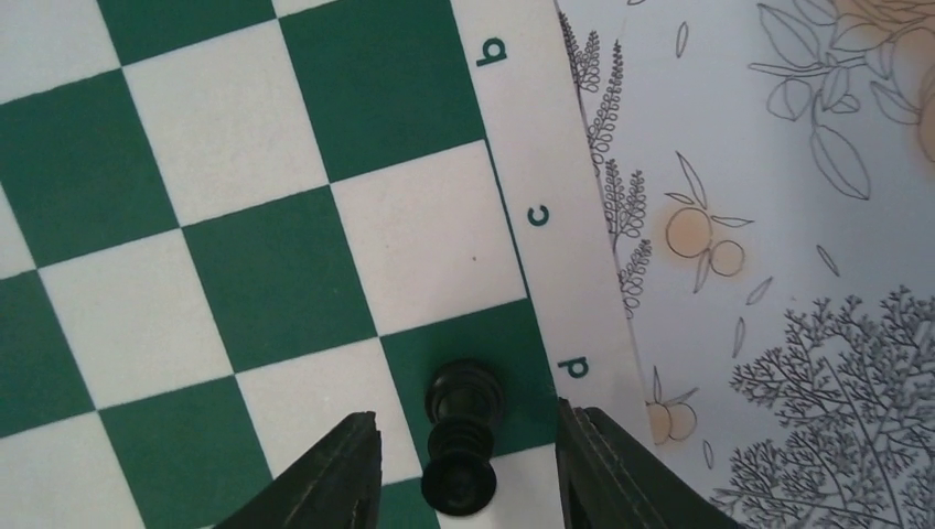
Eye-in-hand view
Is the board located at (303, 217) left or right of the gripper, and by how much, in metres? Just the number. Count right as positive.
-0.041
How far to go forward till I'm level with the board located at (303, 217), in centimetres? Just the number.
3.0
